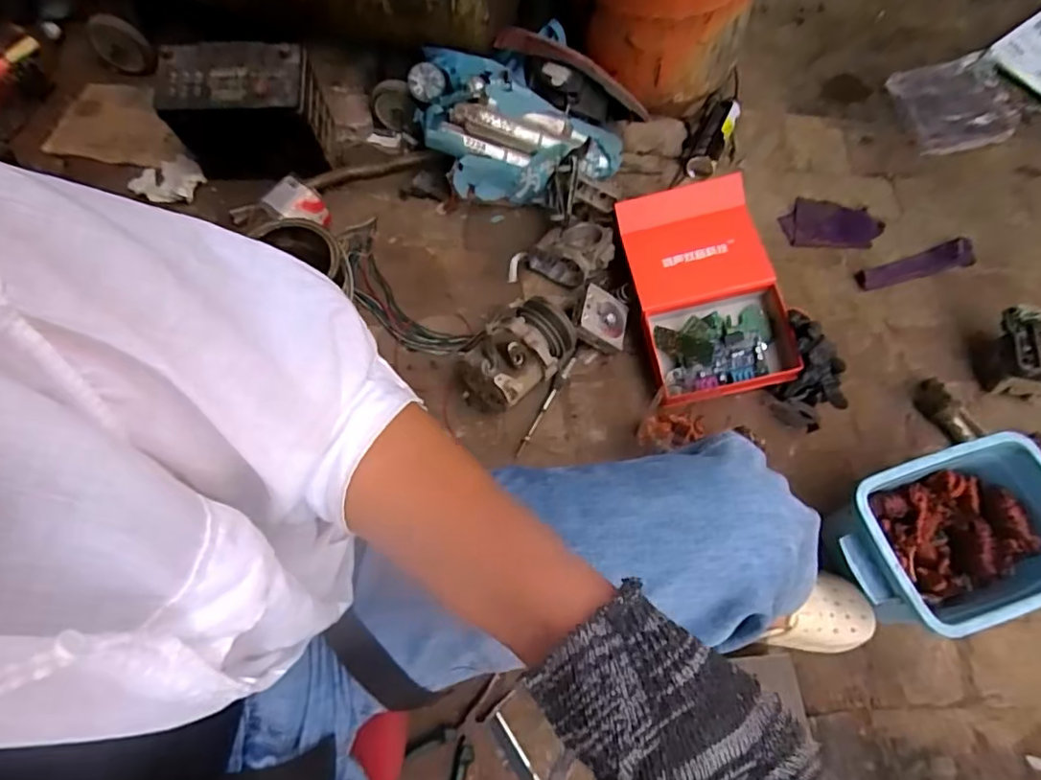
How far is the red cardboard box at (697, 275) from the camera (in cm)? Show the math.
Opposite edges: (679, 185), (734, 394)
Real size ≈ 34.3 cm
Size in the image = √((734 - 679)² + (394 - 185)²) = 216 px
Focal length ≈ 590 px
Distance = focal length × real size / size in the image = 590 × 34.3 / 216 = 93.7 cm
